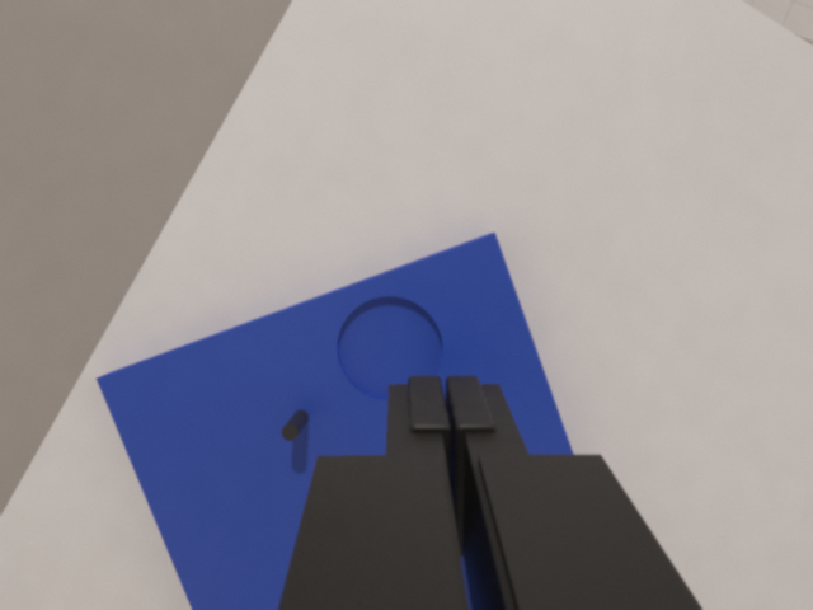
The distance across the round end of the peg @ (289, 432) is 5 millimetres.
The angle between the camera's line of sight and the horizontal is 82 degrees.
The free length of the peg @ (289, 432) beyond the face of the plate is 15 millimetres.
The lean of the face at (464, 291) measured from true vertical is 90 degrees.
